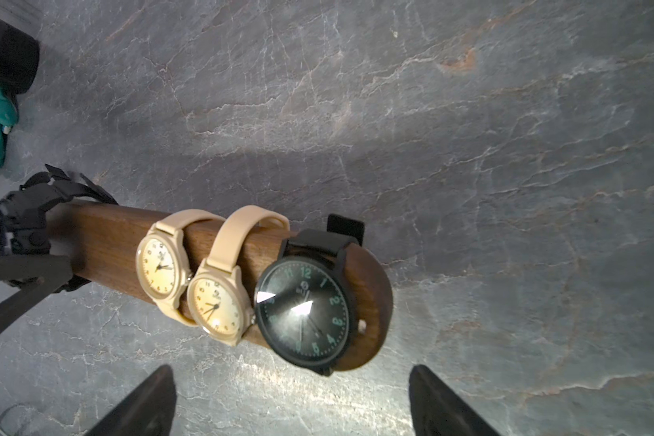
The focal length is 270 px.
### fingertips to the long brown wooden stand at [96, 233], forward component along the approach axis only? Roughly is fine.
Something like 8 centimeters.

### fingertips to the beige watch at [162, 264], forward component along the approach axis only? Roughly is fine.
Something like 5 centimeters.

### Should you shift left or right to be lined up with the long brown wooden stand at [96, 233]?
The answer is left.

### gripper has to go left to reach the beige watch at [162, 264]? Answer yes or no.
Yes.

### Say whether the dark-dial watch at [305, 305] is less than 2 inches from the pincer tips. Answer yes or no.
Yes.

